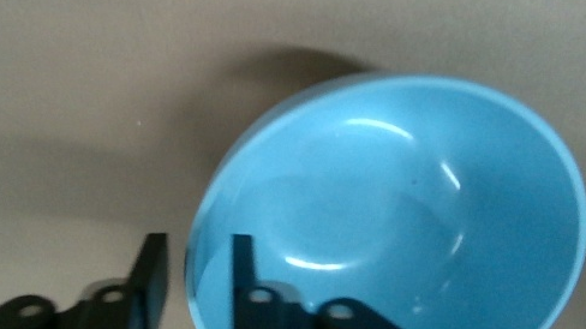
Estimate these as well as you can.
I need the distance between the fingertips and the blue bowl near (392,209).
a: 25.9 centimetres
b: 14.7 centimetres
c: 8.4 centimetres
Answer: c
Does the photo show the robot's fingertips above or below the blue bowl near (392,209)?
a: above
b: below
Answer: b
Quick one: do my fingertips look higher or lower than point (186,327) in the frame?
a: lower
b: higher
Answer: b
